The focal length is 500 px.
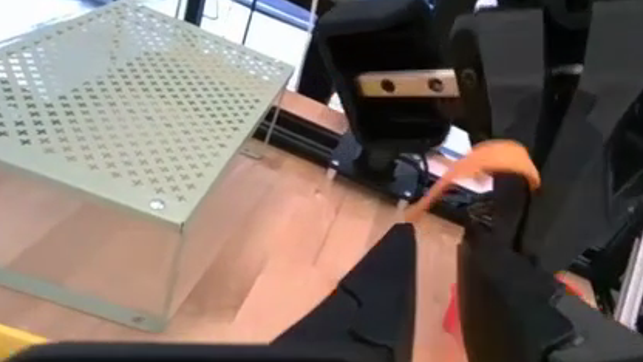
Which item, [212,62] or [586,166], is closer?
[586,166]

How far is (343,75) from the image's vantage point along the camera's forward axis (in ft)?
0.63

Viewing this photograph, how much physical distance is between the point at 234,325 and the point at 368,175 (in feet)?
1.00

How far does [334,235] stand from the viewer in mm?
587

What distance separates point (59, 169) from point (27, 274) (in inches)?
5.51

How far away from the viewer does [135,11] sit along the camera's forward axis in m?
0.55

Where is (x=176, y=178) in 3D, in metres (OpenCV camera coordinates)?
(-0.100, -0.002, 0.370)

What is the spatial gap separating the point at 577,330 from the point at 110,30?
0.52 meters

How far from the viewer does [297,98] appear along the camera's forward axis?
0.82m

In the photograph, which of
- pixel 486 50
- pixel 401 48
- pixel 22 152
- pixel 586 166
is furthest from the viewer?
pixel 22 152

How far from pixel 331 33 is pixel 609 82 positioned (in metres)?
0.10

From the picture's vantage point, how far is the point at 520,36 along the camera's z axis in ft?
0.46

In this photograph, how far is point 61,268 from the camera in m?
0.45

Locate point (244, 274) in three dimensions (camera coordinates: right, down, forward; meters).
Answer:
(-0.072, 0.090, 0.502)

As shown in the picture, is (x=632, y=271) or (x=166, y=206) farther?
(x=632, y=271)

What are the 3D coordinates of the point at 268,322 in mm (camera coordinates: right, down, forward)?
(-46, 126, 464)

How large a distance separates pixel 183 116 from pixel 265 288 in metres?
0.18

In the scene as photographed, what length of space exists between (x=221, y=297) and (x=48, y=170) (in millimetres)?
192

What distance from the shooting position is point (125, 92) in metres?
0.42

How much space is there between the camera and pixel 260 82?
512 millimetres

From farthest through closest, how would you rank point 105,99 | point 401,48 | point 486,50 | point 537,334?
point 105,99 → point 401,48 → point 486,50 → point 537,334

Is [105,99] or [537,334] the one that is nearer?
[537,334]

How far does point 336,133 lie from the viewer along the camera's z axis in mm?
765
